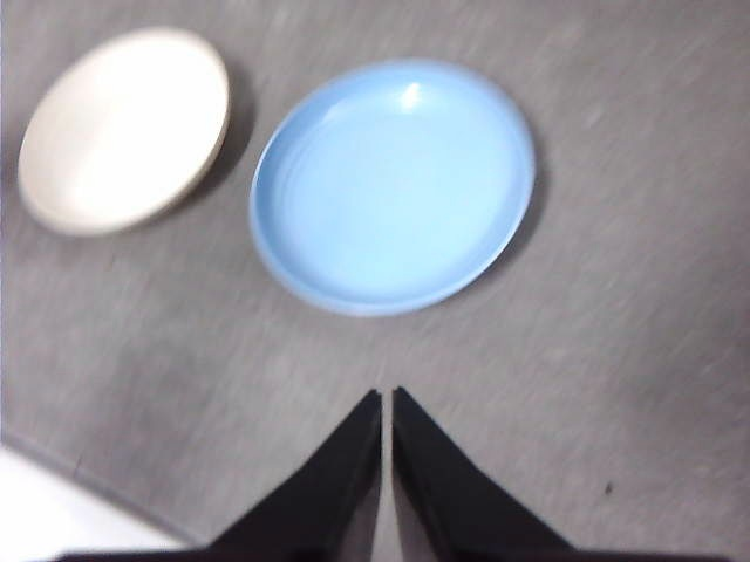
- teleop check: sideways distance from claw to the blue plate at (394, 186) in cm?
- right 0.7 cm
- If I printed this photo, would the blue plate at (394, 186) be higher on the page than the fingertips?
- yes
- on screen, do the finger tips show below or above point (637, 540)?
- above
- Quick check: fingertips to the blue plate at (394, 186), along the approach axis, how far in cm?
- 28.3 cm
